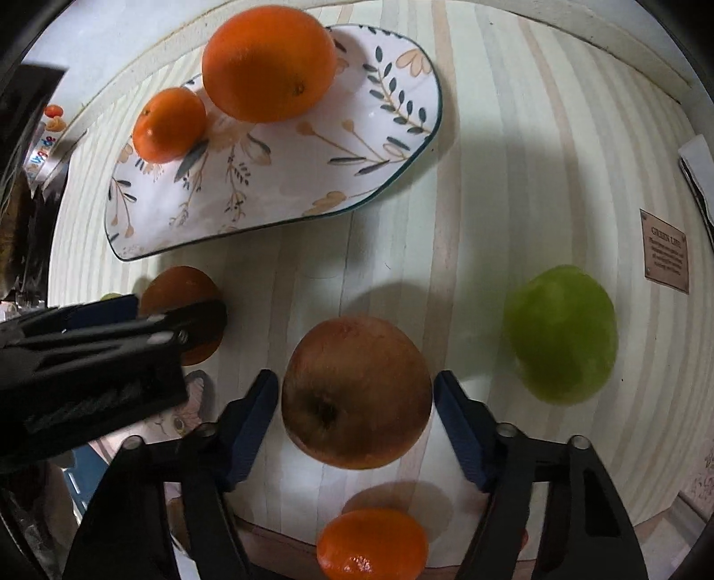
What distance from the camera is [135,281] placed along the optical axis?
182 millimetres

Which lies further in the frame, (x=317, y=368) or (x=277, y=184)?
(x=277, y=184)

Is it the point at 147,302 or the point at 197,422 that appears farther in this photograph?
the point at 197,422

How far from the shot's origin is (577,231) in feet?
0.378

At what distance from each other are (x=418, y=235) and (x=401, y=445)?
0.324 ft

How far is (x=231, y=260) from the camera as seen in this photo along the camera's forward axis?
15.8 centimetres

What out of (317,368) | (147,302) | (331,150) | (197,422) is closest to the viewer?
(317,368)

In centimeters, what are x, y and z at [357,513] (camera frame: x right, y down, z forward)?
(0.1, 12.0, 12.4)

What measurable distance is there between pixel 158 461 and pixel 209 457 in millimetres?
18

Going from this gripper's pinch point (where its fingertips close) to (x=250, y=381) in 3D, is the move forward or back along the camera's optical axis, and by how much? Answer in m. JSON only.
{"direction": "forward", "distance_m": 0.026}

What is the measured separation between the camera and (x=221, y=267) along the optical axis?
160 mm

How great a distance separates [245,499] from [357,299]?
175mm

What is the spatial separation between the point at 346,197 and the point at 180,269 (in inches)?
3.79

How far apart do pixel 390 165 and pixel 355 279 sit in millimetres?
60

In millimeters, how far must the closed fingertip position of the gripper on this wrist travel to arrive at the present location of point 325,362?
43

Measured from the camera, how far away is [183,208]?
160 millimetres

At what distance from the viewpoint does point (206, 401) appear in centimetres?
16.4

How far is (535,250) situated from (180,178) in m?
0.241

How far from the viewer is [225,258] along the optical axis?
159 millimetres

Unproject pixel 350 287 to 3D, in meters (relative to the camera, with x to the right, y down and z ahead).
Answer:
(-0.003, -0.008, 0.143)

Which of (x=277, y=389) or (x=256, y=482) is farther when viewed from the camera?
(x=256, y=482)

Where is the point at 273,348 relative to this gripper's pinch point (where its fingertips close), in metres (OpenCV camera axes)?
(-0.048, -0.011, 0.023)

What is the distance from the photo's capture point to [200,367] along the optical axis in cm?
16.5

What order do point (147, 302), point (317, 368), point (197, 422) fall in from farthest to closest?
point (197, 422)
point (147, 302)
point (317, 368)

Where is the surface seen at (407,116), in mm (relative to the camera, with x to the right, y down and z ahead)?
(27, -98, 119)

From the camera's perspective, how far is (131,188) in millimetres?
171

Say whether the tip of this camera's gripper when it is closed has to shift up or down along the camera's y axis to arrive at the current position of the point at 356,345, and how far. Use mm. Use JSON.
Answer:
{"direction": "up", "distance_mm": 22}
